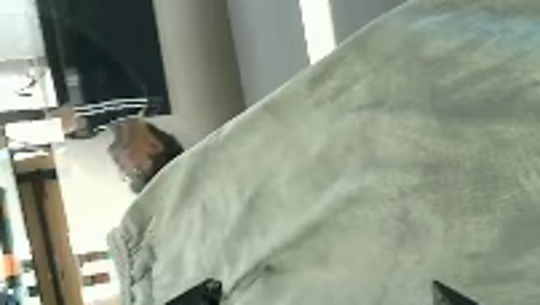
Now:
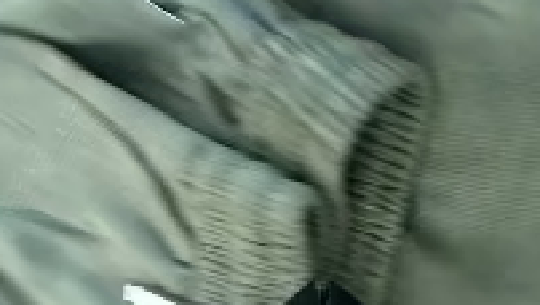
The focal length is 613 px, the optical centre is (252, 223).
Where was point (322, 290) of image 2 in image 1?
on the gripper
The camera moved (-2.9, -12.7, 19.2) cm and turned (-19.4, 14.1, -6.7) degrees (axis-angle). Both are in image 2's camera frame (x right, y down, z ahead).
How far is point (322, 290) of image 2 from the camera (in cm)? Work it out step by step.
Match in image 1: it moves with the camera, so can't triangulate
Depth by eye ≈ 15.9 cm
